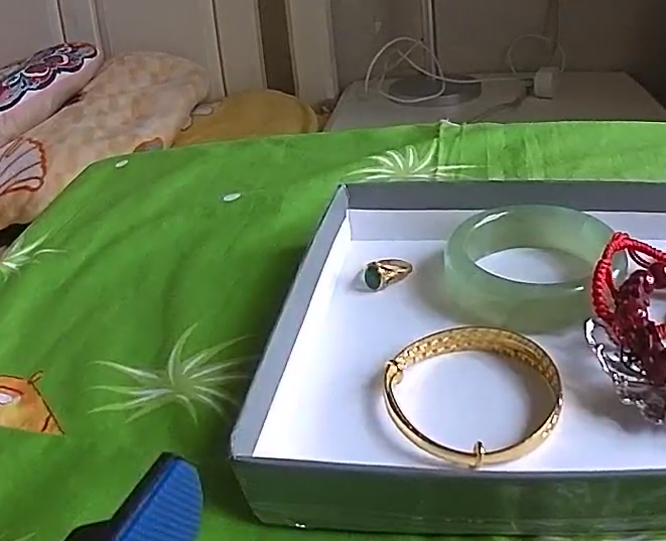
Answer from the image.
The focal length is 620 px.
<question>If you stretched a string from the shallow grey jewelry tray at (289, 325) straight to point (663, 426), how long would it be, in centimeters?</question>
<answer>13.3 cm.</answer>
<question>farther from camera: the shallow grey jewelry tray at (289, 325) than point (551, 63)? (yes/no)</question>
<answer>No.</answer>
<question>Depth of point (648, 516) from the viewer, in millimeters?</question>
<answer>143 mm.</answer>
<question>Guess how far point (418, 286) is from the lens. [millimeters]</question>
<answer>267 mm.</answer>
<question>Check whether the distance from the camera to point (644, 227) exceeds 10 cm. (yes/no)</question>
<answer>Yes.</answer>
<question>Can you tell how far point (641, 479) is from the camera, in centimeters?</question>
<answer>13.6 cm.</answer>
